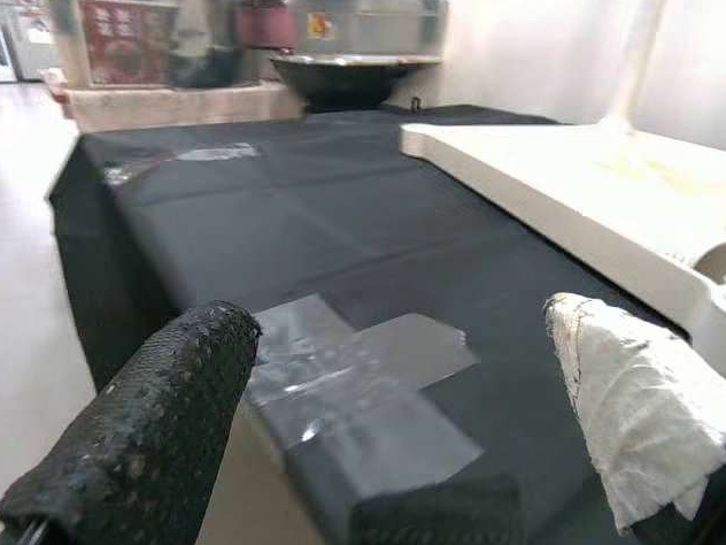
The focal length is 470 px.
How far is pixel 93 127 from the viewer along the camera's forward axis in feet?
3.369

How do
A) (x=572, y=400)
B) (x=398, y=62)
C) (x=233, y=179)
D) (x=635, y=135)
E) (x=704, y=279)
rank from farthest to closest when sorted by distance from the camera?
(x=398, y=62)
(x=635, y=135)
(x=233, y=179)
(x=704, y=279)
(x=572, y=400)

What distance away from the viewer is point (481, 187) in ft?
1.608

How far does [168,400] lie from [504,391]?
0.181 metres

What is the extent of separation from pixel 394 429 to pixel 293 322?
9.3 centimetres

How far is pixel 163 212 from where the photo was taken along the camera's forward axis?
40.6 cm

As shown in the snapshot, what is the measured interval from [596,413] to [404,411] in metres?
0.131

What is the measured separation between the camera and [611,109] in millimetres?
719

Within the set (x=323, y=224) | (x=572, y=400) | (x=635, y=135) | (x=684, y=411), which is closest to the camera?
(x=684, y=411)

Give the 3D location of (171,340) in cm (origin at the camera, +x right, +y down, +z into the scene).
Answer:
(-3.2, 1.1, 7.9)

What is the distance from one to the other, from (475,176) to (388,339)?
306 millimetres

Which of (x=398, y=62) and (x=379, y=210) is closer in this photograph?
(x=379, y=210)

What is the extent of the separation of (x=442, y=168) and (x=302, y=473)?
1.479ft

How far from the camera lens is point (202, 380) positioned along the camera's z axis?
77mm

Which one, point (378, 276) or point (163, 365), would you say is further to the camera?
point (378, 276)

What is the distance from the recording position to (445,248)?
36.2cm

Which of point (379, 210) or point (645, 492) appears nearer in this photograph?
point (645, 492)

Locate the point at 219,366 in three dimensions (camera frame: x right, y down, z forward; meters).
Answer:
(-0.026, 0.017, 0.084)

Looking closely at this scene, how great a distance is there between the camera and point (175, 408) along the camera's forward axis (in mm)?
68

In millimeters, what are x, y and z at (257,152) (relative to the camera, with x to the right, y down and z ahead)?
(-128, -147, 569)

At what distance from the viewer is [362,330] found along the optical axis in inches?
10.17

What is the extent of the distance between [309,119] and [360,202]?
17.29 inches

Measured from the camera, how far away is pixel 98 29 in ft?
3.281
